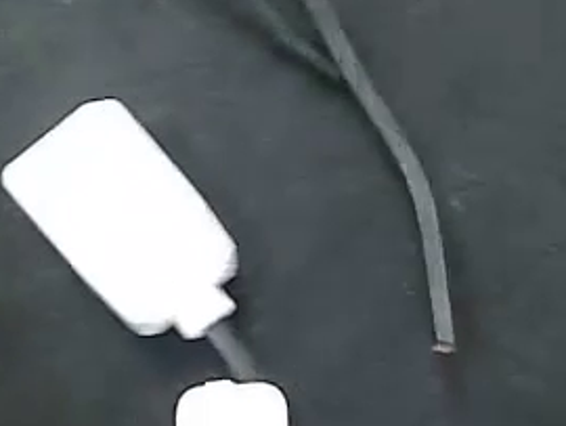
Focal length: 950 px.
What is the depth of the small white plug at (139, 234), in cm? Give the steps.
Physical size ≈ 5.7 cm
Edge pixels: (51, 131), (213, 321)
Size in pixels = √((213 - 51)² + (321 - 131)²) = 250 px
Distance = focal length · physical size / size in pixels = 950 · 5.7 / 250 = 21.7 cm
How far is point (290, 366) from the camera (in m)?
0.23
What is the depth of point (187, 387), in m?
0.23
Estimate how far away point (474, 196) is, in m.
0.23
